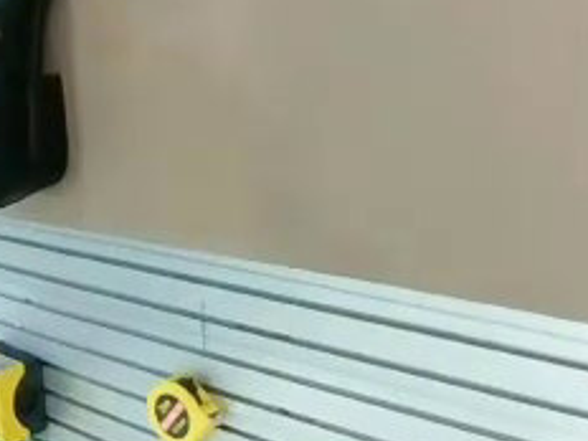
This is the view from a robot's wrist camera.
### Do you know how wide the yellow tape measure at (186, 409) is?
5.9 cm

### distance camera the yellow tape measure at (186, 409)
73.7 cm

